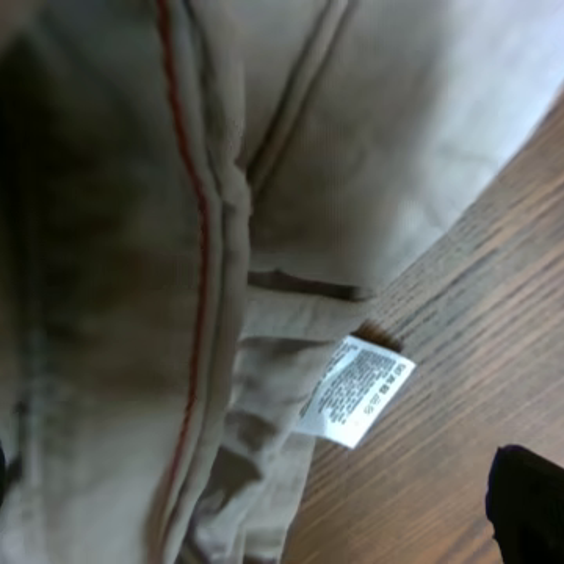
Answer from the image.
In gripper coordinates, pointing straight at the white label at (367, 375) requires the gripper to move down.
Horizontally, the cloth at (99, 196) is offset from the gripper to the left.
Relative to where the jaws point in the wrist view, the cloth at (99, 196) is 3.4cm up.
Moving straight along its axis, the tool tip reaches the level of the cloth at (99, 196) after 5.9cm.
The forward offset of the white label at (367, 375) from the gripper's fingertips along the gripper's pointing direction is 6.5cm.
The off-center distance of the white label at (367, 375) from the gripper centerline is 3.9cm to the right.
